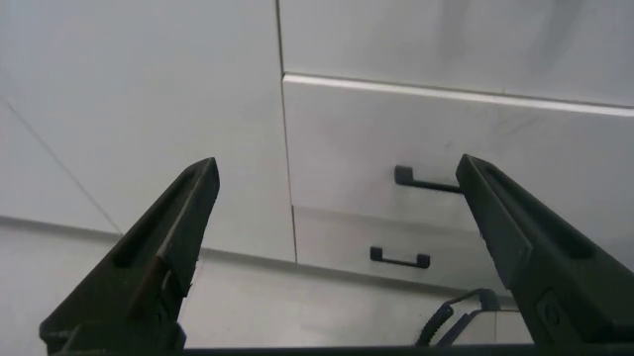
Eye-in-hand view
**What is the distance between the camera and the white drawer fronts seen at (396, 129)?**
33.8 centimeters

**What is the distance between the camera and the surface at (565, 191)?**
37.4 centimeters

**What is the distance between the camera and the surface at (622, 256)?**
46.7 centimeters

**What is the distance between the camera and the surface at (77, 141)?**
44.4 centimeters

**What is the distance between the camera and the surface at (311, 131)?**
35.9 centimeters

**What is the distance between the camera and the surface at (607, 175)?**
34.7 centimeters

